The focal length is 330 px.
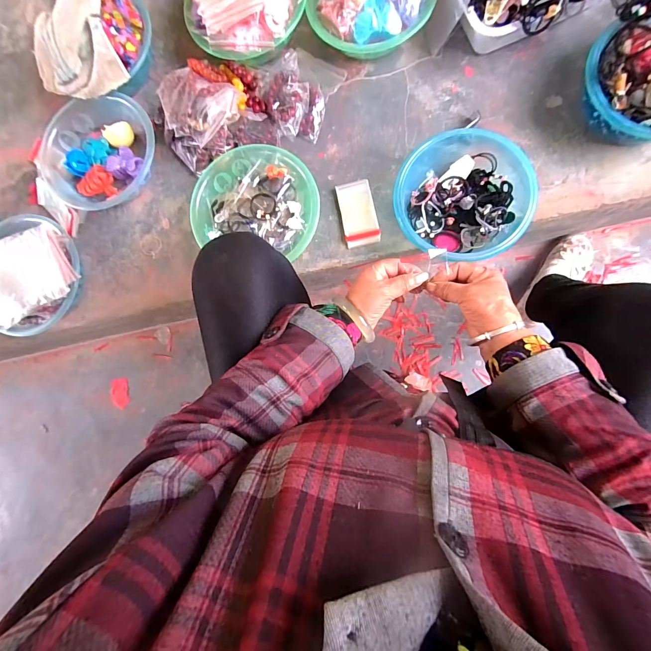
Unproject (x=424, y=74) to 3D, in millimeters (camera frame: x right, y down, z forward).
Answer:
(197, -498, 646)

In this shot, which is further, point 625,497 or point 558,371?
point 558,371

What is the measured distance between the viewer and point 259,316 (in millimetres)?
406

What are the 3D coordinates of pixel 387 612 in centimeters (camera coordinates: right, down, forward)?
(2.5, 11.7, 13.2)

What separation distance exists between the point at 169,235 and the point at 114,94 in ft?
0.911

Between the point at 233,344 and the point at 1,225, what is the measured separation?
641 mm

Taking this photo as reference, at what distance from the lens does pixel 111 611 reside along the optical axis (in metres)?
0.142

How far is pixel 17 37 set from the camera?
739 millimetres

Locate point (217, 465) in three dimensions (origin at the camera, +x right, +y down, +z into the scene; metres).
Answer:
(-0.083, 0.107, 0.250)

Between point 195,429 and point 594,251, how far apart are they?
2.940 ft

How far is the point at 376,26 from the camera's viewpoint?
1.895 feet

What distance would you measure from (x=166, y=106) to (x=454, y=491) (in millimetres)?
742

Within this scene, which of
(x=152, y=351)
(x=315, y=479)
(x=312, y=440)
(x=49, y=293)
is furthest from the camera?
(x=152, y=351)

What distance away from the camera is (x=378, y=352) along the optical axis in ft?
2.627

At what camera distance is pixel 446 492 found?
0.196 metres

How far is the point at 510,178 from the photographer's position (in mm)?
580

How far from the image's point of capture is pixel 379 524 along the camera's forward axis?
0.187 m

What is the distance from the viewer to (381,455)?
22.7 centimetres

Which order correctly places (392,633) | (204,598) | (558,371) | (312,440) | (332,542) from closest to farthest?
(392,633) → (204,598) → (332,542) → (312,440) → (558,371)

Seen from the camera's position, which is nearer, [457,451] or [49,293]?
[457,451]

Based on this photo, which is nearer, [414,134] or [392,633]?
[392,633]

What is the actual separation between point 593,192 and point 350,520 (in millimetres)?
719

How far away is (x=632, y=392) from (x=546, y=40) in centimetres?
68.1
